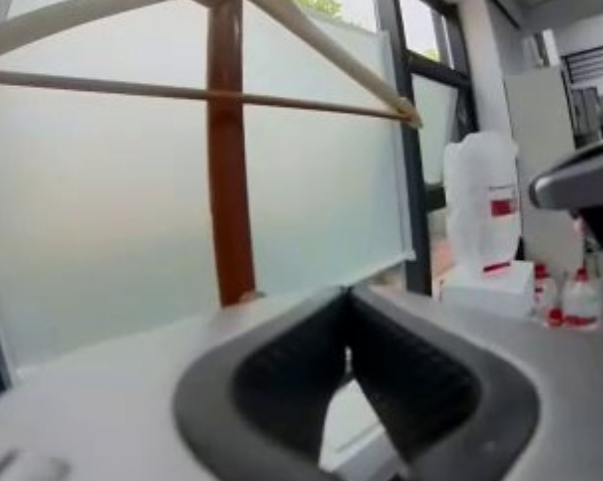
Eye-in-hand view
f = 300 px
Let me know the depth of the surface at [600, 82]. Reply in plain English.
Estimated at 14.2 ft.
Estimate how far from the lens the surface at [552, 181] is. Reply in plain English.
I'd say 0.5 ft.
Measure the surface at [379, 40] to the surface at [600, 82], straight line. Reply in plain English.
That's roughly 24.9 ft.
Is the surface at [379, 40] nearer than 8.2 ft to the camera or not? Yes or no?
yes
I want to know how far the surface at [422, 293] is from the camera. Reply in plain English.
I'd estimate 5.2 ft.
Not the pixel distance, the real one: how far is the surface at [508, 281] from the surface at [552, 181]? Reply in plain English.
I'd say 3.0 ft.
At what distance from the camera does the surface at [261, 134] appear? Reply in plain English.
Around 3.4 ft.
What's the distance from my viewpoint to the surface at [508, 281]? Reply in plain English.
Estimated at 3.0 ft.
